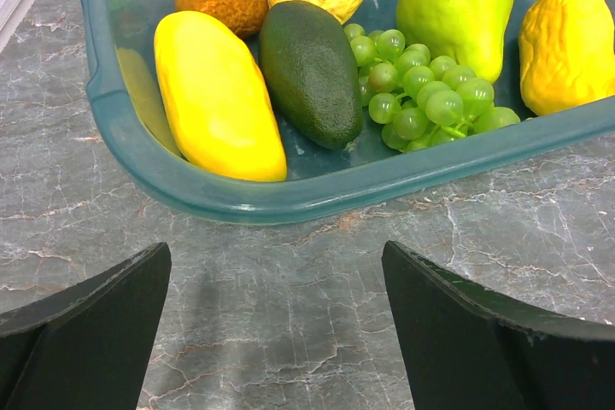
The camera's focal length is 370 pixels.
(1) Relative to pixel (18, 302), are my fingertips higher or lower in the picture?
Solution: Higher
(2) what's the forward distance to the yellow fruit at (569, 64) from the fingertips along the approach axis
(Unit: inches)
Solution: About 4.8 inches
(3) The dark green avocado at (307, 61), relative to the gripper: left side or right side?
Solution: Right
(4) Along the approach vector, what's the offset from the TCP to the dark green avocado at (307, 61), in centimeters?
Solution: About 11.1 centimeters
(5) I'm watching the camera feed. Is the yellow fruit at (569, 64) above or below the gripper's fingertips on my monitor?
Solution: Above
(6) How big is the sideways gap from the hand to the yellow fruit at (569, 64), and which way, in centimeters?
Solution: Right by 17.2 centimeters
